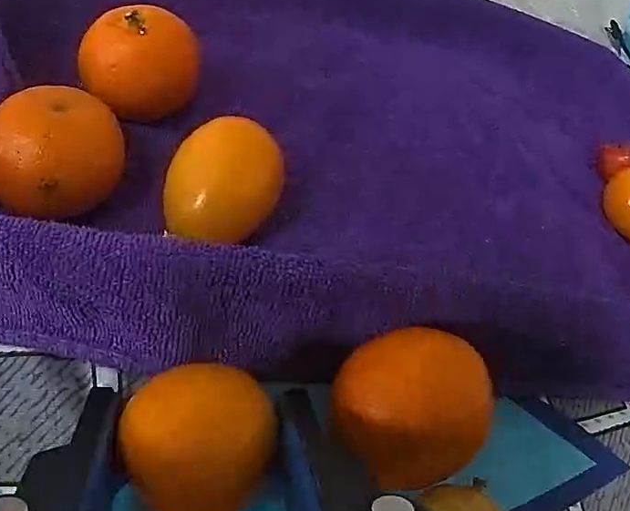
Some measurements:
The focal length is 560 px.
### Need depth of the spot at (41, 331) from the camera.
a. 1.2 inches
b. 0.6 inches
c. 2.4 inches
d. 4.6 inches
d

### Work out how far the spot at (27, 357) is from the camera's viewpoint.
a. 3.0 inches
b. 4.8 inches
b

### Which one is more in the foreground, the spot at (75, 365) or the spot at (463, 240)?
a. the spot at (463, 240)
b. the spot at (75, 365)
b

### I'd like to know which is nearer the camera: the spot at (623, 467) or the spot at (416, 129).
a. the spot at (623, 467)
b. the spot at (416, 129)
a

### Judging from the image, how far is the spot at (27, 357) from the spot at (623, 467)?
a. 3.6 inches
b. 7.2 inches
b

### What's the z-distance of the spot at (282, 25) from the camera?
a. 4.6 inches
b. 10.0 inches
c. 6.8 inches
b

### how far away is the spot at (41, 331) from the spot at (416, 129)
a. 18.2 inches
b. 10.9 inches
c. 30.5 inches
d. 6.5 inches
d

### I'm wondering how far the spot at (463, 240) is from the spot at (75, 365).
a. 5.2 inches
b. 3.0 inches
a

